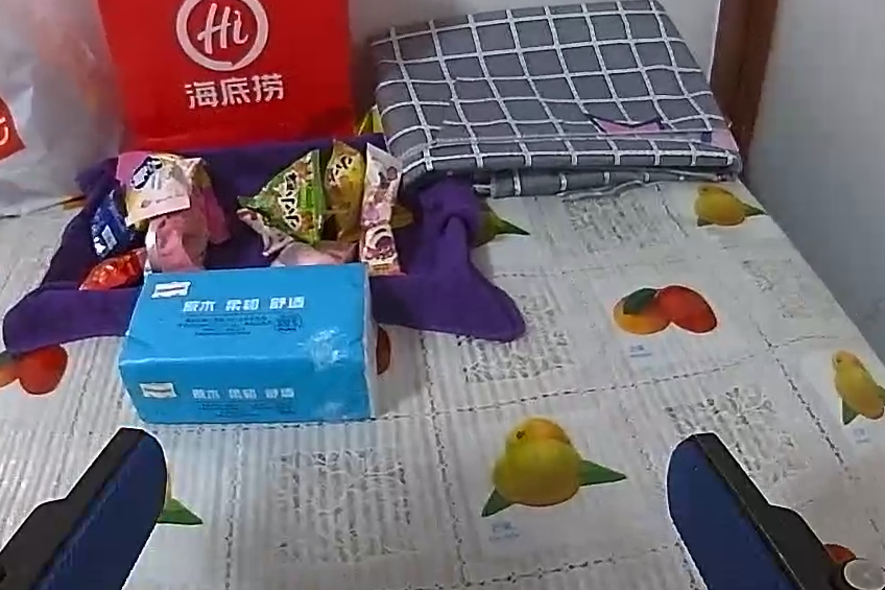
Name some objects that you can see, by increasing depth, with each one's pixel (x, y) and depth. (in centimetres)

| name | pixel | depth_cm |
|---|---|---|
| blue tissue box | [272, 344] | 36.1 |
| purple towel | [440, 288] | 43.7 |
| snack packet | [175, 241] | 44.9 |
| snack packet | [126, 269] | 45.9 |
| snack packet | [293, 201] | 47.6 |
| snack packet | [154, 185] | 47.6 |
| snack packet | [295, 253] | 48.3 |
| snack packet | [378, 250] | 48.3 |
| snack packet | [112, 233] | 49.4 |
| snack packet | [344, 170] | 52.1 |
| folded gray plaid cloth | [553, 99] | 60.9 |

